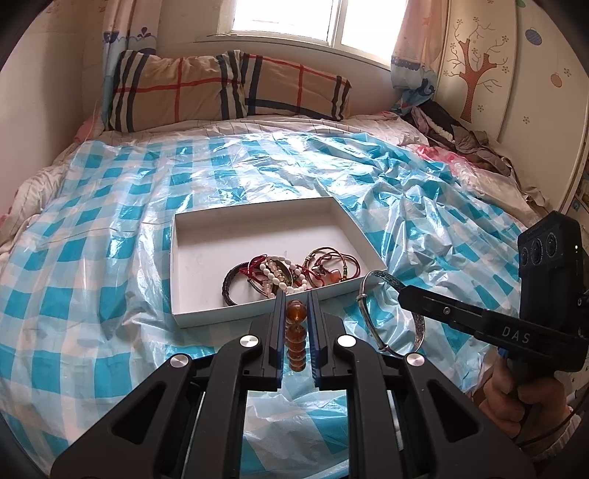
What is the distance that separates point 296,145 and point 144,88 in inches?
27.66

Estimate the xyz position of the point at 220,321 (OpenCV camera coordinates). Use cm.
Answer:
(-8.6, 9.7, 24.8)

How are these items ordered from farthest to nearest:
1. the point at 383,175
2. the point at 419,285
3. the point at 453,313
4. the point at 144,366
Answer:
the point at 383,175 > the point at 419,285 > the point at 144,366 > the point at 453,313

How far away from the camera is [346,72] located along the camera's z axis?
1.02m

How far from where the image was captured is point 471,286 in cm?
28.6

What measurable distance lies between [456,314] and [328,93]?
1198 millimetres

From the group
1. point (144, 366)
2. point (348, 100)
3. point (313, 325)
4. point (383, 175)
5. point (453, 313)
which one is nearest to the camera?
point (313, 325)

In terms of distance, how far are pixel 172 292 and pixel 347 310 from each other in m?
0.22

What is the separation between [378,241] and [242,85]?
93.4 cm

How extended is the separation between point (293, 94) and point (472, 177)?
87.7cm

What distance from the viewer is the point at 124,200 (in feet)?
1.29

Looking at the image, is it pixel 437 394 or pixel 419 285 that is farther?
pixel 419 285

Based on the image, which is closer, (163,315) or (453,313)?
(453,313)

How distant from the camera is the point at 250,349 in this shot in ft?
0.24

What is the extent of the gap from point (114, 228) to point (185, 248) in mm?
160

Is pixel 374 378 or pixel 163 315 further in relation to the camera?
pixel 163 315

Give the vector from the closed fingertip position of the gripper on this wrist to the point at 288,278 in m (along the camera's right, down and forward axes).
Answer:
(-0.006, 0.017, 0.174)

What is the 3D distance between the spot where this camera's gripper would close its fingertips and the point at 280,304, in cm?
2.4

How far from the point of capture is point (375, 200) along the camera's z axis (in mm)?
487

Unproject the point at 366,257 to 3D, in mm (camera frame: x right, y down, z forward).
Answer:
(120, 28, 354)

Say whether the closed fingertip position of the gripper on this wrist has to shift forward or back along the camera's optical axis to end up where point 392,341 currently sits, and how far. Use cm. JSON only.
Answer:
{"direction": "forward", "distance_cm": 10.6}

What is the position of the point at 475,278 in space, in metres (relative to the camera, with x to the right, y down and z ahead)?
(0.341, 0.071, 0.319)

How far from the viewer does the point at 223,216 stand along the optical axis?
14.45 inches

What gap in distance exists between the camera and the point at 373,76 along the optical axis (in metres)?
1.09

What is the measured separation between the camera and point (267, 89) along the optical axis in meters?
0.88

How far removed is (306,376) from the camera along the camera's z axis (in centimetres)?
19.6

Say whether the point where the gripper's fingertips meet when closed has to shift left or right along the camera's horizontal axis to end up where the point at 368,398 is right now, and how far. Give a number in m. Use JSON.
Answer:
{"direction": "right", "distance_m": 0.022}
